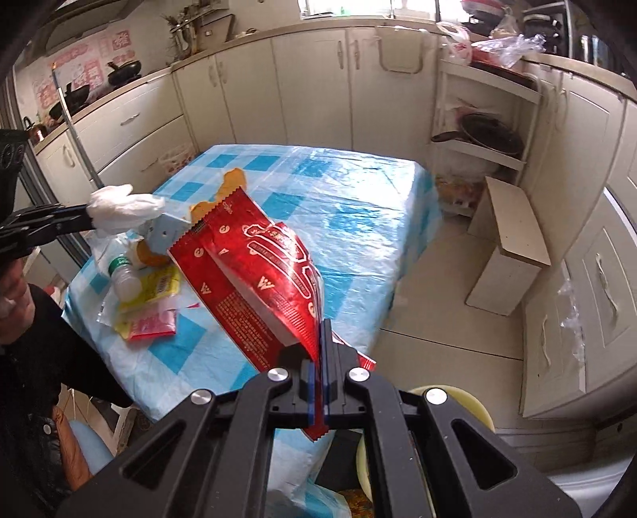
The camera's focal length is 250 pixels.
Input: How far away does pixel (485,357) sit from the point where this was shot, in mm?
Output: 544
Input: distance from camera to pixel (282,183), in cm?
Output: 37.6
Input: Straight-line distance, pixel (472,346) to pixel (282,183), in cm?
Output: 64.4
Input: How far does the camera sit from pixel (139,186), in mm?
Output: 1103
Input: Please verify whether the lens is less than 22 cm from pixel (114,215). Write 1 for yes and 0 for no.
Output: 1
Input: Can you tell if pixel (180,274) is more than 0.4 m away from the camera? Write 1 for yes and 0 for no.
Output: 0
